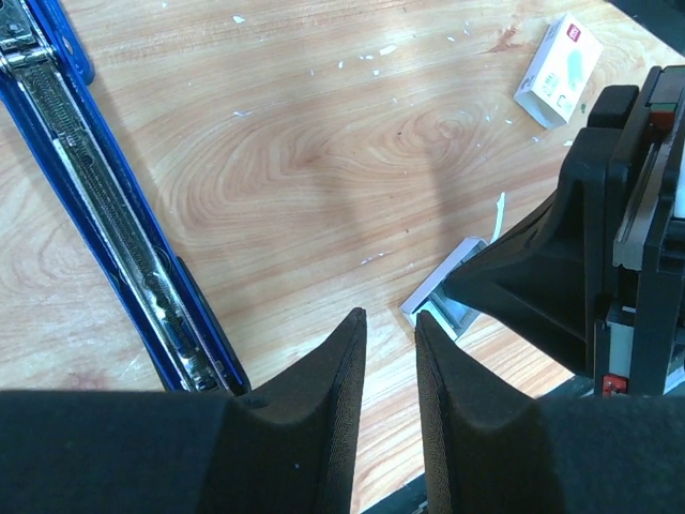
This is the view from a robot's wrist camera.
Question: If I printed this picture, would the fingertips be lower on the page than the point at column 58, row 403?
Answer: No.

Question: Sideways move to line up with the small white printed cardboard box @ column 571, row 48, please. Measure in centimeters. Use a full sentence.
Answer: The sideways correction needed to align the end effector with the small white printed cardboard box is 9.7 cm right.

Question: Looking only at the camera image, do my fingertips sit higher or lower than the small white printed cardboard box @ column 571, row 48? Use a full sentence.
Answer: The fingertips are lower in the camera image.

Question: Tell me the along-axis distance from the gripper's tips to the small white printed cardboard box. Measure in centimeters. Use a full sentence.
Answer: Measured along the approach axis, the fingertips are short of the small white printed cardboard box by 17.4 cm.

